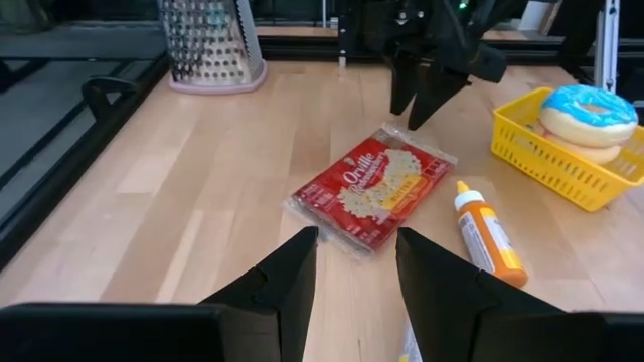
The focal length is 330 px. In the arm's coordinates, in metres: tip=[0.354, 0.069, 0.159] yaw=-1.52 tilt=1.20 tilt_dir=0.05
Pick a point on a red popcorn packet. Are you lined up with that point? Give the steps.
Red popcorn packet: pixel (360, 197)
Spot straight below the gripper: below the image
Error right in the image ≈ 0.026 m
Error up in the image ≈ 0.176 m
Image right, in the arm's axes = (cos(yaw), sin(yaw)) = (cos(-1.52), sin(-1.52)) = (0.051, -0.999)
Image up, in the arm's axes = (-sin(yaw), cos(yaw)) = (0.999, 0.051)
Move = error right * image right + error up * image up = 0.026 * (0.051, -0.999) + 0.176 * (0.999, 0.051) = (0.177, -0.017) m
Goal = tip + move = (0.354, 0.069) + (0.177, -0.017) = (0.531, 0.052) m
Distance to move = sqrt(0.177^2 + (-0.017)^2) = 0.178 m
Lined up (within 0.02 m)? 0.178 >= 0.02, so no
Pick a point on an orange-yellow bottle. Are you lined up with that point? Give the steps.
Orange-yellow bottle: pixel (493, 254)
Spot straight below the gripper: below the image
Error right in the image ≈ 0.127 m
Error up in the image ≈ 0.092 m
Image right, in the arm's axes = (cos(yaw), sin(yaw)) = (cos(-1.52), sin(-1.52)) = (0.051, -0.999)
Image up, in the arm's axes = (-sin(yaw), cos(yaw)) = (0.999, 0.051)
Move = error right * image right + error up * image up = 0.127 * (0.051, -0.999) + 0.092 * (0.999, 0.051) = (0.098, -0.122) m
Goal = tip + move = (0.354, 0.069) + (0.098, -0.122) = (0.452, -0.053) m
Distance to move = sqrt(0.098^2 + (-0.122)^2) = 0.156 m
Lined up (within 0.02 m)? 0.156 >= 0.02, so no
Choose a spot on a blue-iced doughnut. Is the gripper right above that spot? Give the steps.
Blue-iced doughnut: pixel (589, 116)
Spot straight below the gripper: below the image
Error right in the image ≈ 0.245 m
Error up in the image ≈ 0.210 m
Image right, in the arm's axes = (cos(yaw), sin(yaw)) = (cos(-1.52), sin(-1.52)) = (0.051, -0.999)
Image up, in the arm's axes = (-sin(yaw), cos(yaw)) = (0.999, 0.051)
Move = error right * image right + error up * image up = 0.245 * (0.051, -0.999) + 0.210 * (0.999, 0.051) = (0.222, -0.234) m
Goal = tip + move = (0.354, 0.069) + (0.222, -0.234) = (0.576, -0.165) m
Distance to move = sqrt(0.222^2 + (-0.234)^2) = 0.323 m
Lined up (within 0.02 m)? 0.323 >= 0.02, so no
